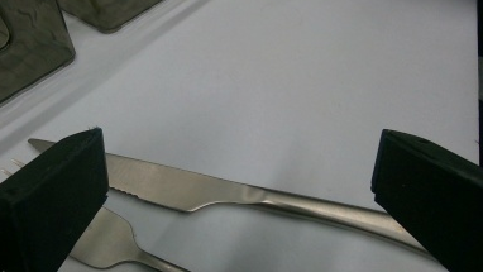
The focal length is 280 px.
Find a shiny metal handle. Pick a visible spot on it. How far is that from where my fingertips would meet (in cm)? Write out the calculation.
Where the fingertips would meet: pixel (238, 138), depth ≈ 11.4 cm
Shiny metal handle: pixel (342, 215), depth ≈ 13.9 cm
Ahead = object depth - fingertip depth = 13.9 - 11.4 = 2.5 cm
Right of the fingertips ≈ 5.5 cm
Down from the fingertips ≈ 4.1 cm
Total distance = sqrt(ahead^2 + right^2 + down^2) = sqrt(2.5^2 + 5.5^2 + 4.1^2) = 7.3 cm
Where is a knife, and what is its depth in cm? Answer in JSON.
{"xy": [182, 190], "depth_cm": 14.1}
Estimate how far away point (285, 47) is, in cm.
22.5
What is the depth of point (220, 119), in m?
0.173
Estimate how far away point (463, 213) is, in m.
0.061
